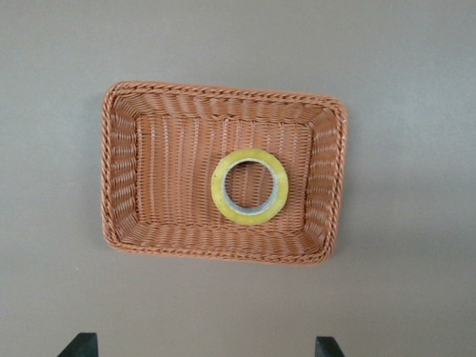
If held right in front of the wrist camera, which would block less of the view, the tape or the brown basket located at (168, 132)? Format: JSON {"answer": "the tape"}
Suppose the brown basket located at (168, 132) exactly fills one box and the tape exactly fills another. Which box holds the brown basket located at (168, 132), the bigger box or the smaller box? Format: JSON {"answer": "the bigger box"}
